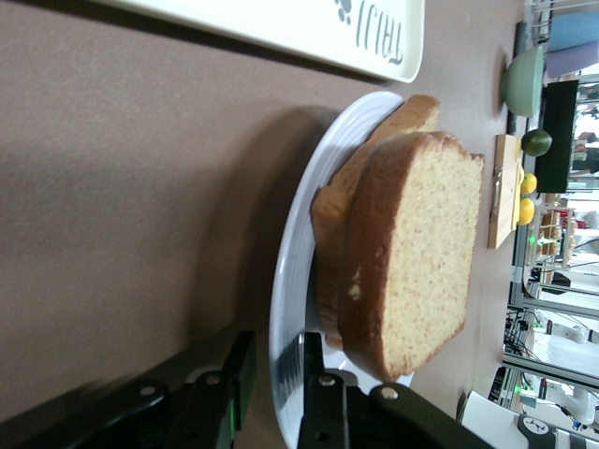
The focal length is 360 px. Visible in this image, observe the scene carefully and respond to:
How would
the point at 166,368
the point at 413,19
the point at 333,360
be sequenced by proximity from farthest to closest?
the point at 413,19
the point at 333,360
the point at 166,368

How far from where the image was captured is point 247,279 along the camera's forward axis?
170 mm

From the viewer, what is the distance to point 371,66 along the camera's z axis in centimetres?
22.8

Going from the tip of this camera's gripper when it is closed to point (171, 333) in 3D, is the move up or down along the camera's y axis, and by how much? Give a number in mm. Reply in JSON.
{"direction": "up", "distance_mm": 22}

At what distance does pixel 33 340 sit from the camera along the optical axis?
0.10m

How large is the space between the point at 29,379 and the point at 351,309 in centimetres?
10.1

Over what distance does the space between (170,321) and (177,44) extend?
10.2cm

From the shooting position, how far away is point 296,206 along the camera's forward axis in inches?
5.62

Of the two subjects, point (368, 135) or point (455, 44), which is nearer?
point (368, 135)

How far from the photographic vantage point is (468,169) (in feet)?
0.61

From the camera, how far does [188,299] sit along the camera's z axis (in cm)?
14.4

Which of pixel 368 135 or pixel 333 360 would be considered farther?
pixel 333 360

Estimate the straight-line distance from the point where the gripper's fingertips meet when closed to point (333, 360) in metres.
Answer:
0.05

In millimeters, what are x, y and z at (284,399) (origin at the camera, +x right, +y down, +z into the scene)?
(-7, 69, 146)

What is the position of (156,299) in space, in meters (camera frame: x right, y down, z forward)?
(-0.053, 0.026, 0.132)

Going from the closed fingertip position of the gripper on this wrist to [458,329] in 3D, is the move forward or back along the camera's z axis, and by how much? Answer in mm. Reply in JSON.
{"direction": "forward", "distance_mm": 43}

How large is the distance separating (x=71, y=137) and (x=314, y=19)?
14.0cm

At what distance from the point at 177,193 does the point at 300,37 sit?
10.6 centimetres

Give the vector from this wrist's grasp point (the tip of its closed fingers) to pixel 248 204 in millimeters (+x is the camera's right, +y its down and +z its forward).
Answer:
(-14, -73, 1)

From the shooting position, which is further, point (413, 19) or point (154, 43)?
point (413, 19)

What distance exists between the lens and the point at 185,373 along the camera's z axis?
146mm

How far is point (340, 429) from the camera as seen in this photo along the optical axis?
8.8 cm

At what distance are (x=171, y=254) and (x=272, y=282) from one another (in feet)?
0.21

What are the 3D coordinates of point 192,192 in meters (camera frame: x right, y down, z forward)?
(-0.042, -0.014, 0.140)

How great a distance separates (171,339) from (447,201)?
133 millimetres

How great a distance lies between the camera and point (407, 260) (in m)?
0.14

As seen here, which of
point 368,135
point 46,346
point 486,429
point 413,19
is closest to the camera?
point 46,346
